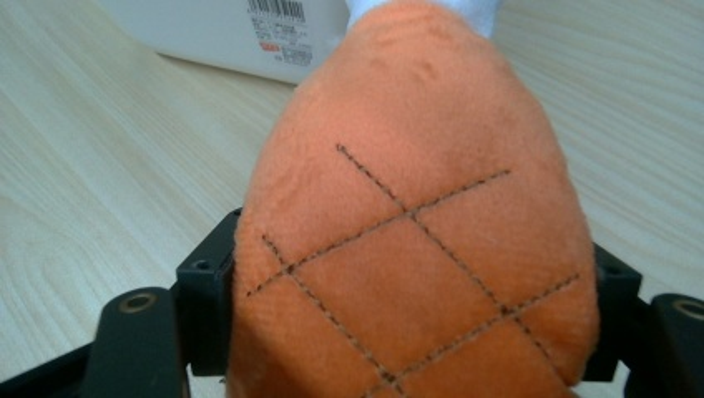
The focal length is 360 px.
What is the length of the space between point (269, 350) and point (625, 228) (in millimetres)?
175

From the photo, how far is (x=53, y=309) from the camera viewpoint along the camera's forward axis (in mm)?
163

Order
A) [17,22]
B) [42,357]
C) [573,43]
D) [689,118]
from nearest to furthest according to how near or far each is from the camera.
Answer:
[42,357] < [689,118] < [573,43] < [17,22]

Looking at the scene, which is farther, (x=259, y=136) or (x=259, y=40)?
(x=259, y=136)

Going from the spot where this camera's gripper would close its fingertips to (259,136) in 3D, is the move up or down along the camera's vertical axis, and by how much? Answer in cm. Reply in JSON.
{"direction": "up", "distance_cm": 4.0}

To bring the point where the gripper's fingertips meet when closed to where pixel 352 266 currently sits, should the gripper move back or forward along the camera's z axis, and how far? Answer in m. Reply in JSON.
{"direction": "back", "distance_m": 0.049}

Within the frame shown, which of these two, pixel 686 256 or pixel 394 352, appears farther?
pixel 686 256

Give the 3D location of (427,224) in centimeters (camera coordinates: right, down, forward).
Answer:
(1.3, 0.4, 6.2)

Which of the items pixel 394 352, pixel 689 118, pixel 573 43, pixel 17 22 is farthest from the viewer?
pixel 17 22

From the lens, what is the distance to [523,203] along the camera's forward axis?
2.45 inches

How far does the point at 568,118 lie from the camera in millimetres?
191

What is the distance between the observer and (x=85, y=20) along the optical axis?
0.774 ft

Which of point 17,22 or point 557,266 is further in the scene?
point 17,22

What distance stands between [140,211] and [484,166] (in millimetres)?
175

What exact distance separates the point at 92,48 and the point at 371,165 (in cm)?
24.9

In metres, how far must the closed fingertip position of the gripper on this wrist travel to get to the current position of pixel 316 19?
0.091

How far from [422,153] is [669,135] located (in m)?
0.195

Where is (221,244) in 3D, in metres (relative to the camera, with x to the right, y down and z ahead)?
(-0.030, 0.010, 0.082)

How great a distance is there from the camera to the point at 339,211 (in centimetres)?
6.4

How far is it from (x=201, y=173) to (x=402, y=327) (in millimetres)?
157

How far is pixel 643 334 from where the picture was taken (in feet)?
0.223

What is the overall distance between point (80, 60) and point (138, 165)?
93mm

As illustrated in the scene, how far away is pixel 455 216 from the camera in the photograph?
0.062 metres

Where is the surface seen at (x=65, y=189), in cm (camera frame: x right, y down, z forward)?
(-15.0, -0.5, 18.8)

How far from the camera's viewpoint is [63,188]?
0.616 ft

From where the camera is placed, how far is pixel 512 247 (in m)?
0.060

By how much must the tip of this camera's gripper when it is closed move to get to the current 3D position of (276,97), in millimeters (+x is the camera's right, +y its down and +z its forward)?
(-51, -64, 92)
